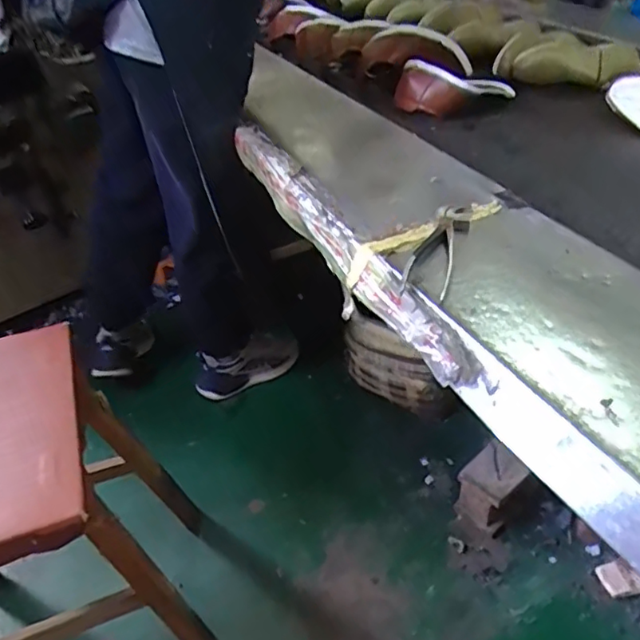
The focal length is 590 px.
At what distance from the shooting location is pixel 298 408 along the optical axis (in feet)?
4.774

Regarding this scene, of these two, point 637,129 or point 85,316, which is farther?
point 85,316

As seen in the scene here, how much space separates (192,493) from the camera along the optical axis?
131.5cm

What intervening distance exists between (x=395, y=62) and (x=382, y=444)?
81.5 centimetres

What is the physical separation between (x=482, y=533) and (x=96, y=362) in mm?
917

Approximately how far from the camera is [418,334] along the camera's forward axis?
62.0cm

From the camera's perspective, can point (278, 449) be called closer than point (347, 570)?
No

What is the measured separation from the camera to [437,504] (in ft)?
4.033

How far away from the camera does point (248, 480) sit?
1.336 meters

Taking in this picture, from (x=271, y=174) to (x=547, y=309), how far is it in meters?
0.467

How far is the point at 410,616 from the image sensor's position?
1.071 metres

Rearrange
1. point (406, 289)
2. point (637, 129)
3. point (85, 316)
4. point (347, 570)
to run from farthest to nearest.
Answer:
point (85, 316)
point (347, 570)
point (637, 129)
point (406, 289)

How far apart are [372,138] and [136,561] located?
3.403ft

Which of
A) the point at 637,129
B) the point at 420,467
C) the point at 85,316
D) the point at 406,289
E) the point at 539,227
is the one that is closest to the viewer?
the point at 406,289

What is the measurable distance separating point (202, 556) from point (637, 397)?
91.7 cm

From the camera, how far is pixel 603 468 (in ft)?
1.482

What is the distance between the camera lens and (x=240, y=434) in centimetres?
141.2

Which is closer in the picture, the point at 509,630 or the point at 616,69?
the point at 509,630

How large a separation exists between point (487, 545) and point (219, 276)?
2.918 ft

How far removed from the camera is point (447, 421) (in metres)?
1.342

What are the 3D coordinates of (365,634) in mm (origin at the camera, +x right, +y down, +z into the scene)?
(78, 536, 1006)

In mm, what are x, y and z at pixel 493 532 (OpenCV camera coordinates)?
(341, 418, 1162)

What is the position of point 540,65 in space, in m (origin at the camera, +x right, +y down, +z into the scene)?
(0.444, -0.513, 1.189)
